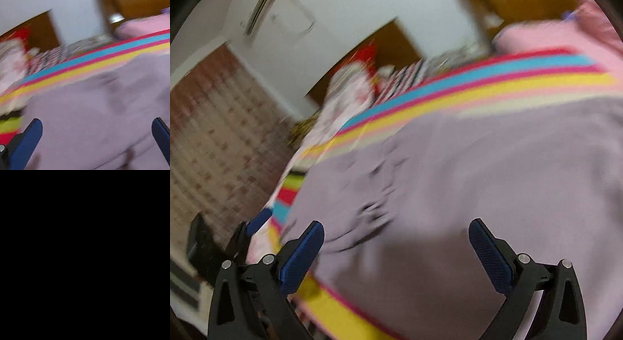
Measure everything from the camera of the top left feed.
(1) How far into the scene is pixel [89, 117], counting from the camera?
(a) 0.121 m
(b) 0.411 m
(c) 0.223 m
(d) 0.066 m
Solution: c
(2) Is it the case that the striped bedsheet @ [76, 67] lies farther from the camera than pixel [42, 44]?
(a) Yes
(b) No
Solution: b
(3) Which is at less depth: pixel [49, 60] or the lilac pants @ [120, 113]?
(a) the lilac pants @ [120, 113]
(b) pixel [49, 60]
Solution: a
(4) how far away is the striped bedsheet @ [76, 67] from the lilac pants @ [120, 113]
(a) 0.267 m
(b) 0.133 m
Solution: a
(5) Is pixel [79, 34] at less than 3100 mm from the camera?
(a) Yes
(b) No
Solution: a
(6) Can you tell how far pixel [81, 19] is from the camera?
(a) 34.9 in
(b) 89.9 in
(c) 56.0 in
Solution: c
